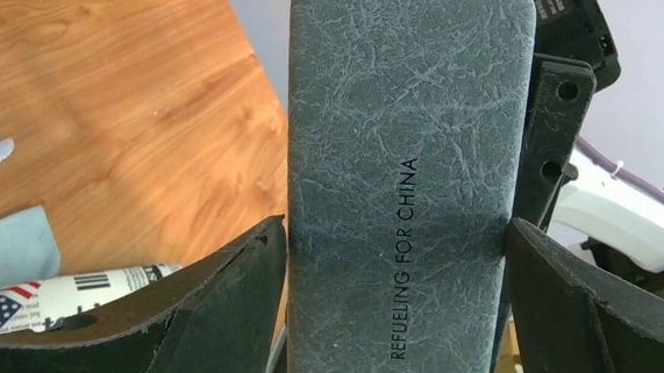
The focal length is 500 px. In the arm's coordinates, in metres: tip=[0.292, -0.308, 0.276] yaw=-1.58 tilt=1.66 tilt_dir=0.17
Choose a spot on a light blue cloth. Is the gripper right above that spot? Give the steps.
Light blue cloth: at (7, 255)
Going straight down, the gripper lands at: (393, 224)
Gap right in the picture ≈ 0.015 m, after correcting for the viewing angle (in raw pixels, the point is left of the landing spot)
Gap up in the picture ≈ 0.091 m, after correcting for the viewing angle (in raw pixels, the point is below the landing spot)
Picture right, in the arm's axes = (cos(yaw), sin(yaw)) = (cos(-1.58), sin(-1.58)) = (-0.009, -1.000)
Picture up, in the arm's axes = (-sin(yaw), cos(yaw)) = (1.000, -0.009)
Move = gap right × picture right + gap up × picture up = 0.015 × (-0.009, -1.000) + 0.091 × (1.000, -0.009) = (0.091, -0.016) m
Target = tip + move = (0.292, -0.308) + (0.091, -0.016) = (0.383, -0.324) m
Length of the move = √(0.091² + (-0.016)²) = 0.092 m
Lined up (within 0.02 m)? 0.092 ≥ 0.02, so no
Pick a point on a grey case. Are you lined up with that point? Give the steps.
Grey case: at (412, 44)
Going straight down, the gripper lands at: (393, 224)
Gap right in the picture ≈ -0.044 m, after correcting for the viewing angle (in raw pixels, the point is right of the landing spot)
Gap up in the picture ≈ 0.015 m
Picture right, in the arm's axes = (cos(yaw), sin(yaw)) = (cos(-1.58), sin(-1.58)) = (-0.009, -1.000)
Picture up, in the arm's axes = (-sin(yaw), cos(yaw)) = (1.000, -0.009)
Move = gap right × picture right + gap up × picture up = -0.044 × (-0.009, -1.000) + 0.015 × (1.000, -0.009) = (0.015, 0.044) m
Target = tip + move = (0.292, -0.308) + (0.015, 0.044) = (0.307, -0.264) m
Length of the move = √(0.015² + 0.044²) = 0.046 m
Lined up (within 0.02 m)? 0.046 ≥ 0.02, so no
